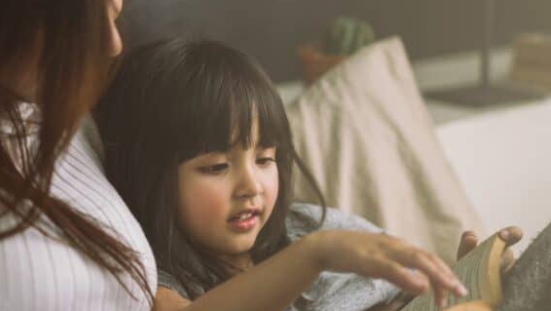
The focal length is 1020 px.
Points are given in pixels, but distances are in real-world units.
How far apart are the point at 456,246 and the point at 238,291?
0.60 meters

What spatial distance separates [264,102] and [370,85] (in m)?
0.42

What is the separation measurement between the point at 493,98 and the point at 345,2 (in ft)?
1.31

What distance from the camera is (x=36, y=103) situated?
888 mm

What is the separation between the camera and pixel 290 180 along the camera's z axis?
48.6 inches

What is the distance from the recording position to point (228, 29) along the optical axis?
194 centimetres

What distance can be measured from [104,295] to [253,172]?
0.83ft

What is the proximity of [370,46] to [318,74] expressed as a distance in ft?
0.70

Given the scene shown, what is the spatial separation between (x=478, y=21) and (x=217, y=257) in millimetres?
1485

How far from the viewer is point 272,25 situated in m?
2.01

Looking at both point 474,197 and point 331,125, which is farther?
point 474,197

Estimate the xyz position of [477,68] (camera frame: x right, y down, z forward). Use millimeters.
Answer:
(459, -197, 2325)

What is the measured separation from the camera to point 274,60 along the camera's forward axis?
6.66 feet

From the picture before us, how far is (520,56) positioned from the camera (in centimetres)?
214

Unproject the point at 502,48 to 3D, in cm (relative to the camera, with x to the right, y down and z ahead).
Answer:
(57, -27, 256)

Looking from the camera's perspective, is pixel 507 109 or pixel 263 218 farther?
pixel 507 109

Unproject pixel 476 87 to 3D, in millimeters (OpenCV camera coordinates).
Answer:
(399, -135, 2031)

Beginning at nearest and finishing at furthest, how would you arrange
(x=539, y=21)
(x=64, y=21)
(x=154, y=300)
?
1. (x=64, y=21)
2. (x=154, y=300)
3. (x=539, y=21)

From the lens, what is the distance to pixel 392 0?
88.0 inches

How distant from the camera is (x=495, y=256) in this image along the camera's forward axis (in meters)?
1.00

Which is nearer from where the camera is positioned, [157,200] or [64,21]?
[64,21]

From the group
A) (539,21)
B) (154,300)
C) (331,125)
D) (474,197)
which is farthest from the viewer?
(539,21)

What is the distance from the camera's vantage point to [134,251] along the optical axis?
960mm
